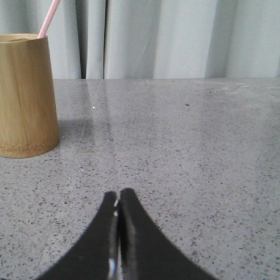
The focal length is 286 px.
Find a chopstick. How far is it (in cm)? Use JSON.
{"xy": [48, 17], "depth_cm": 31.1}
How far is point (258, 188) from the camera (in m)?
0.28
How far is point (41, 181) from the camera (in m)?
0.29
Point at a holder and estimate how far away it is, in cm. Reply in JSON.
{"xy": [16, 95], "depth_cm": 30.0}
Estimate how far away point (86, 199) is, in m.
0.26
